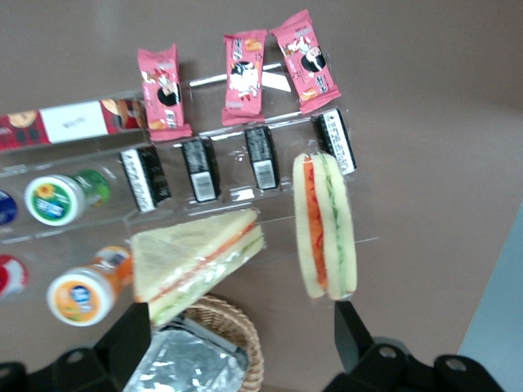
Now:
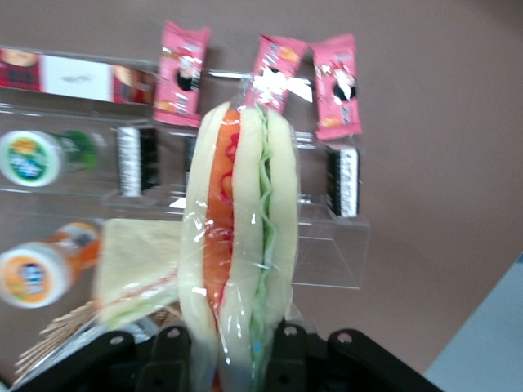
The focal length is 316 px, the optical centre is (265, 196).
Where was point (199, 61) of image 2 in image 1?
[176, 76]
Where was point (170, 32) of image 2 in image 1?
[144, 58]
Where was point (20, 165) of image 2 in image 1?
[47, 208]
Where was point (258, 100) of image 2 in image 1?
[238, 95]
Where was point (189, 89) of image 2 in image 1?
[173, 103]
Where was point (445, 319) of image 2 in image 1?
[479, 253]
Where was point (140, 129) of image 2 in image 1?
[139, 148]
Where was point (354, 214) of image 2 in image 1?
[352, 169]
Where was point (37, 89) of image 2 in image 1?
[42, 142]
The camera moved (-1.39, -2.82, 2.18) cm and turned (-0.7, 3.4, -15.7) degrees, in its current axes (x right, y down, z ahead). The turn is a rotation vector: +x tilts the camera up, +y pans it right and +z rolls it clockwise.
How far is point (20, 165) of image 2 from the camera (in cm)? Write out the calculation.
In image 1: (47, 208)
Lens distortion: small
With the camera's turn undone = (47, 208) rotated by (0.7, -3.4, 15.7) degrees = (24, 140)
Parallax in y = 140 − 165 = -25 px
Pixels from centre = 140 − 196 = -56 px
Depth = (focal length × move down − pixels from centre × move ahead) / parallax = (316 × (-2.82) − (-56) × 2.18) / (-25) = (-891.12 − (-122.08)) / (-25) = -769.04 / (-25) = 30.8 cm
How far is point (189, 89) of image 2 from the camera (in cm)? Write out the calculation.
In image 1: (173, 103)
Lens distortion: small
With the camera's turn undone = (173, 103) rotated by (0.7, -3.4, 15.7) degrees = (182, 73)
Parallax in y = 73 − 89 = -16 px
Pixels from centre = 73 − 196 = -123 px
Depth = (focal length × move down − pixels from centre × move ahead) / parallax = (316 × (-2.82) − (-123) × 2.18) / (-16) = (-891.12 − (-268.14)) / (-16) = -622.98 / (-16) = 38.9 cm
